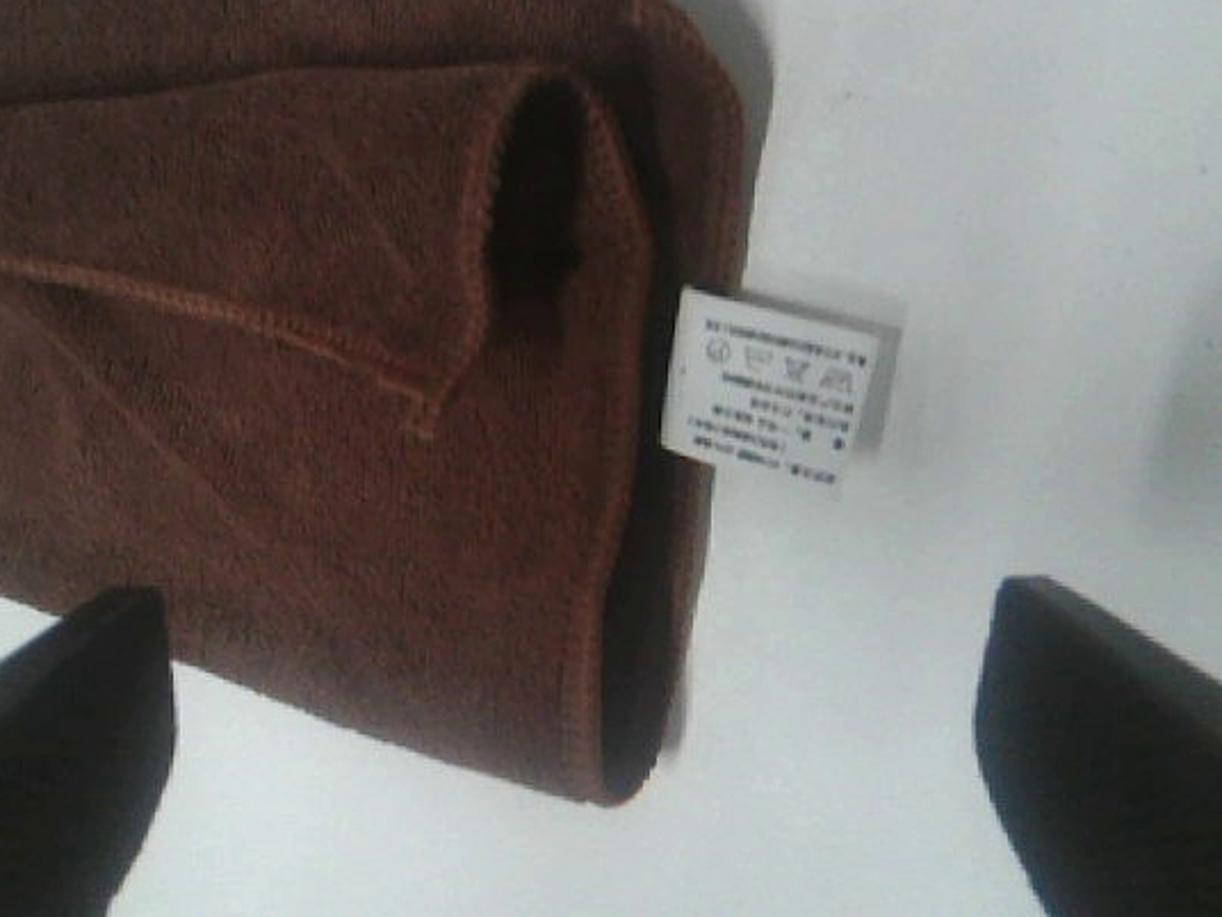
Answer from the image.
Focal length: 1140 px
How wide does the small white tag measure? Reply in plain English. Measured across, the small white tag comes to 2.9 cm.
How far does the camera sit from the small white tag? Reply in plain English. The small white tag lies at roughly 17.2 cm from the camera.
